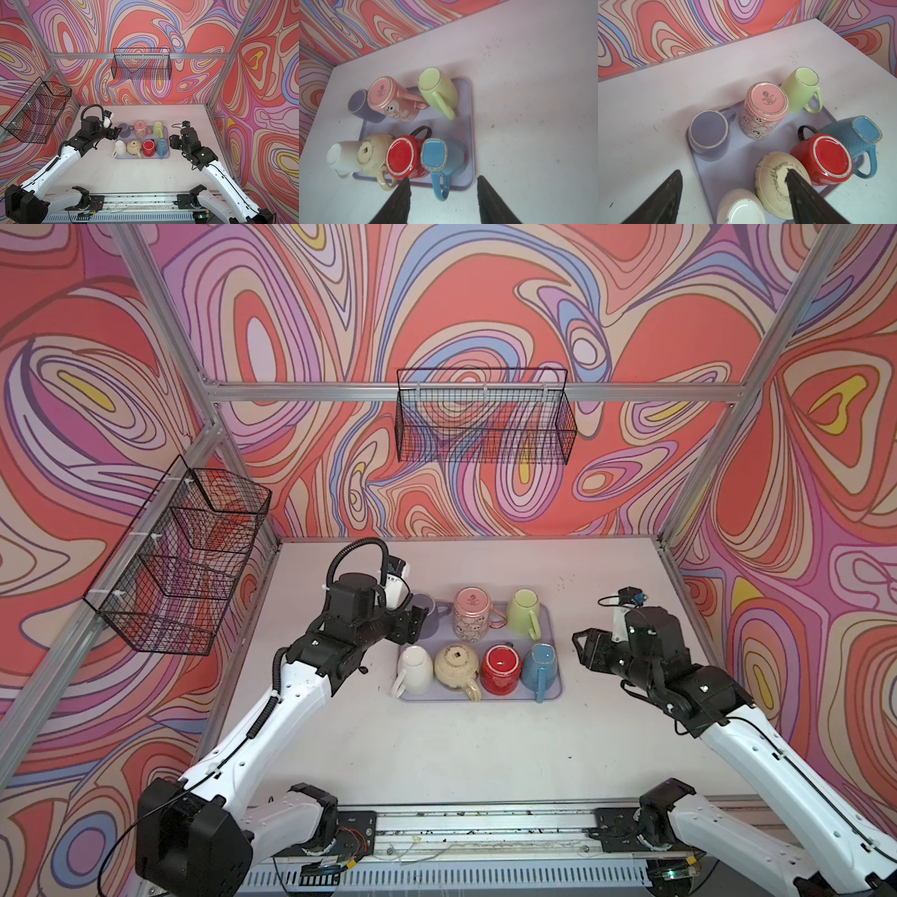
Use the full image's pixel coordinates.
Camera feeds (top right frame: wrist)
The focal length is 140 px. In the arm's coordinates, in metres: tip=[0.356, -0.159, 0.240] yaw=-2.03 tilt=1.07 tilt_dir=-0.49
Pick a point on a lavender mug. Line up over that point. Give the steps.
Lavender mug: pixel (708, 132)
Spot straight below the gripper: (725, 194)
Offset right in the image: about -0.037 m
Offset up in the image: about 0.088 m
Image right, in the arm's axes = (cos(yaw), sin(yaw)) = (cos(-2.03), sin(-2.03)) = (-0.443, -0.896)
Image up, in the arm's axes = (-sin(yaw), cos(yaw)) = (0.896, -0.443)
Move = offset right * image right + offset up * image up = -0.037 * (-0.443, -0.896) + 0.088 * (0.896, -0.443) = (0.095, -0.006) m
New position = tip + move = (0.356, -0.159) + (0.095, -0.006) = (0.451, -0.165) m
Length of the move = sqrt(0.095^2 + (-0.006)^2) = 0.095 m
Lined up before the move (within 0.02 m)? 0.095 >= 0.02, so no
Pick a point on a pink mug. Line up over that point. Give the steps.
Pink mug: pixel (764, 110)
Spot straight below the gripper: (725, 194)
Offset right in the image: about 0.065 m
Offset up in the image: about 0.118 m
Image right, in the arm's axes = (cos(yaw), sin(yaw)) = (cos(-2.03), sin(-2.03)) = (-0.443, -0.896)
Image up, in the arm's axes = (-sin(yaw), cos(yaw)) = (0.896, -0.443)
Move = offset right * image right + offset up * image up = 0.065 * (-0.443, -0.896) + 0.118 * (0.896, -0.443) = (0.077, -0.111) m
New position = tip + move = (0.356, -0.159) + (0.077, -0.111) = (0.433, -0.270) m
Length of the move = sqrt(0.077^2 + (-0.111)^2) = 0.135 m
Lined up before the move (within 0.02 m)? 0.135 >= 0.02, so no
